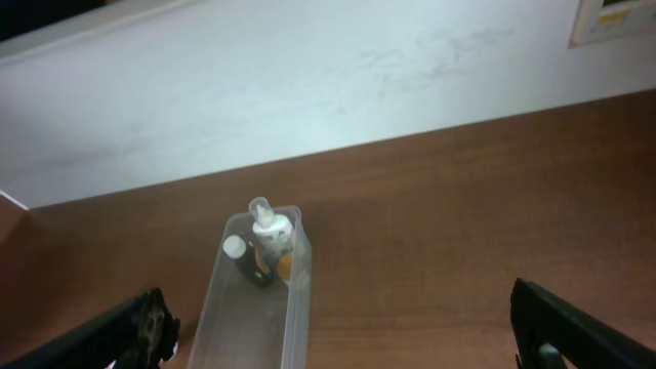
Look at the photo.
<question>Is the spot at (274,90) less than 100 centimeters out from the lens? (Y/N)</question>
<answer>Y</answer>
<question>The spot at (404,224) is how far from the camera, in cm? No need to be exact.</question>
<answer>58 centimeters</answer>
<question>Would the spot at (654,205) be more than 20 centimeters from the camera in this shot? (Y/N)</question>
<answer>Y</answer>
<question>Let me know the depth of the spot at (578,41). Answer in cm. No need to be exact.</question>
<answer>56 centimeters</answer>
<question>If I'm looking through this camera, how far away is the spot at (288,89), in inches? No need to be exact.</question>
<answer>26 inches</answer>
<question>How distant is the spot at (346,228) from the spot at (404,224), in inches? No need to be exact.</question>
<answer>4 inches</answer>
